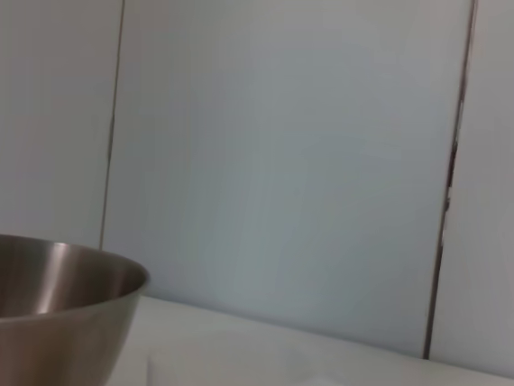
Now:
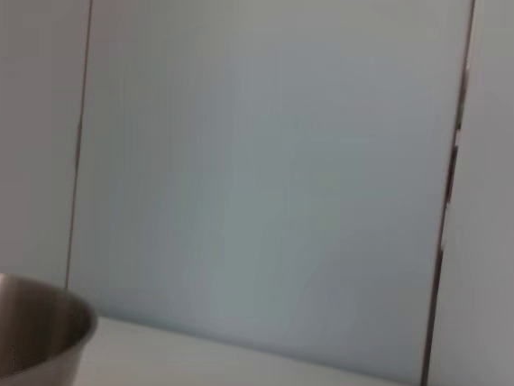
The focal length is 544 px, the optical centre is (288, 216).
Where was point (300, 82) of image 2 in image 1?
[315, 84]
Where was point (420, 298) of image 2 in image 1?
[423, 280]
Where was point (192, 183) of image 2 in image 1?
[216, 176]
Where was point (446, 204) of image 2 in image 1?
[447, 195]
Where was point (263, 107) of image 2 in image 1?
[281, 107]
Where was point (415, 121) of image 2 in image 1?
[419, 120]
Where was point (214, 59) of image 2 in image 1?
[236, 63]
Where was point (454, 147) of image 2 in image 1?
[454, 143]
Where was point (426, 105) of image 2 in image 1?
[429, 105]
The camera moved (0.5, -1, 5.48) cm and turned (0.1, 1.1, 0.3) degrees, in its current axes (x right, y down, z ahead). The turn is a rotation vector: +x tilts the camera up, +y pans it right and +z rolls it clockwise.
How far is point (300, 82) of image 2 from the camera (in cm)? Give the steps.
In image 1: (315, 84)
Lens distortion: small
With the camera's turn undone = (315, 84) rotated by (-0.1, -1.1, -0.3) degrees = (304, 85)
Disparity in x = 304 - 300 = 4 px, too small to triangulate
Estimated depth ≈ 52.4 cm
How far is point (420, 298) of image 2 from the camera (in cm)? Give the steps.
In image 1: (423, 280)
Lens distortion: small
With the camera's turn undone = (423, 280) rotated by (-0.1, -1.1, -0.3) degrees = (412, 280)
Disparity in y = 280 - 298 = -18 px
Pixels from centre = 280 - 216 = 64 px
Depth = (focal length * move down - pixels from centre * move ahead) / disparity = (544 * (-1) - 64 * 5.48) / (-18) = (-544 - 350.72) / (-18) = -894.72 / (-18) = 49.7 cm
